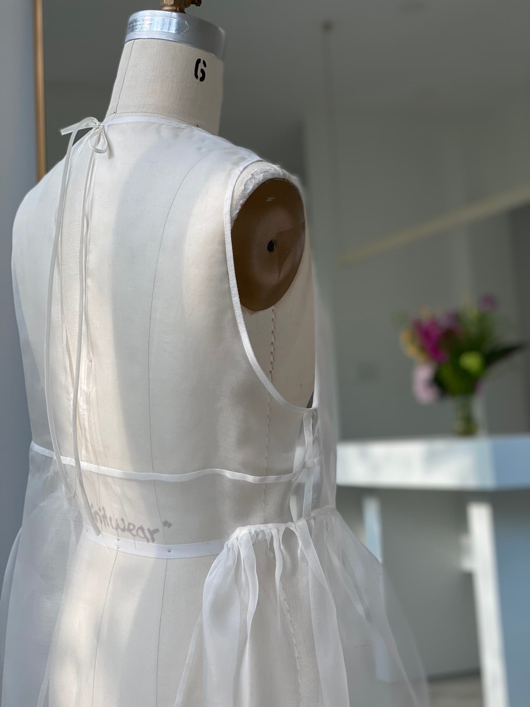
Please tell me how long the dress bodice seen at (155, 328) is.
40.9 centimeters

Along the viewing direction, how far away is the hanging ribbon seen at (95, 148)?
107.4 centimeters

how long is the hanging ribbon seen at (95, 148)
41.6 centimeters

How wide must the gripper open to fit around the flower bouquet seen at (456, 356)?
26.8 centimeters

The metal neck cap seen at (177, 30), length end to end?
10.2 centimeters

